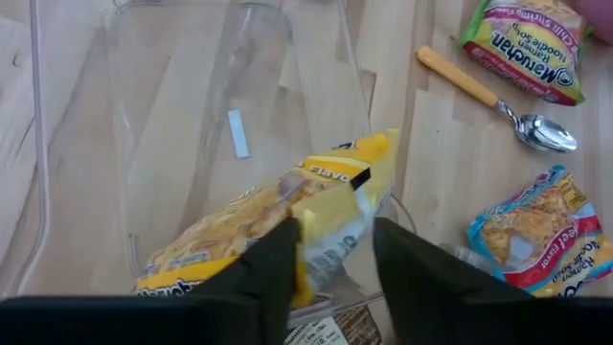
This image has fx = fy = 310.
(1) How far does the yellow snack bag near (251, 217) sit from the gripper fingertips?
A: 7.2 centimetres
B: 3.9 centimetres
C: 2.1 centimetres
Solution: B
